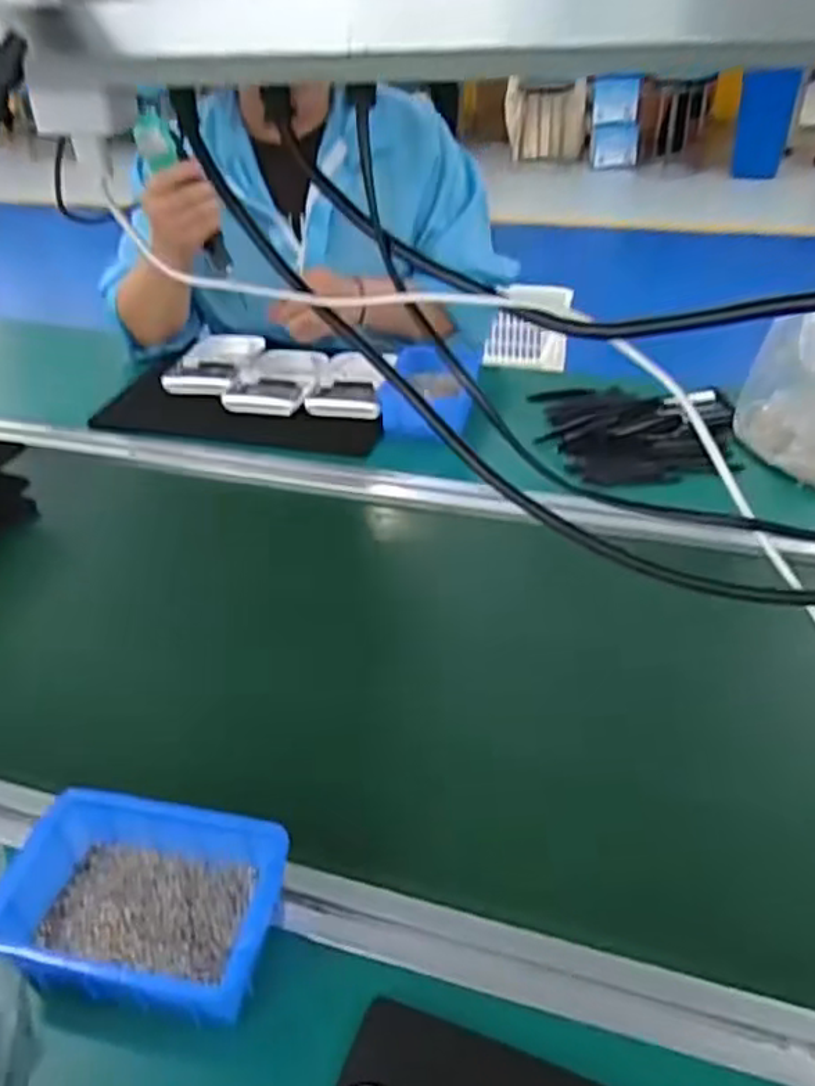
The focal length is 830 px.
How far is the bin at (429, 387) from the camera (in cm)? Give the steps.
Edge pixels: (380, 404), (475, 405)
Physical span ≈ 11.1 cm
Apparent span = sqrt((475 - 380)^2 + (405 - 404)^2) = 95 px
Distance = focal length * physical span / apparent span = 830 * 11.1 / 95 = 97.0 cm
